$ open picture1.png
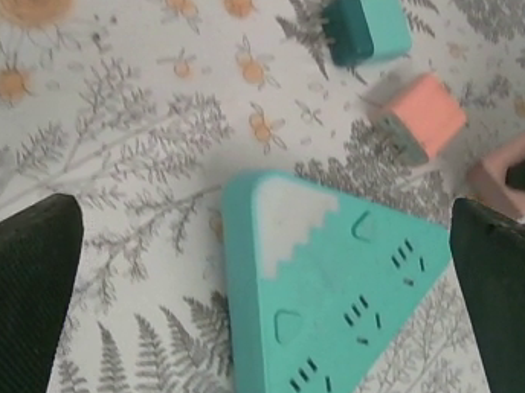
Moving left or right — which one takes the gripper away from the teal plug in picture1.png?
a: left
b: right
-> a
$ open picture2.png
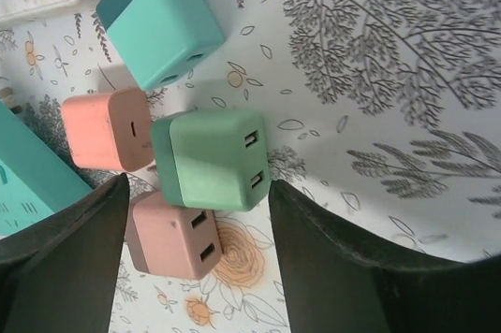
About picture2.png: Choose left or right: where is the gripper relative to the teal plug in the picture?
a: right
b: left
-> a
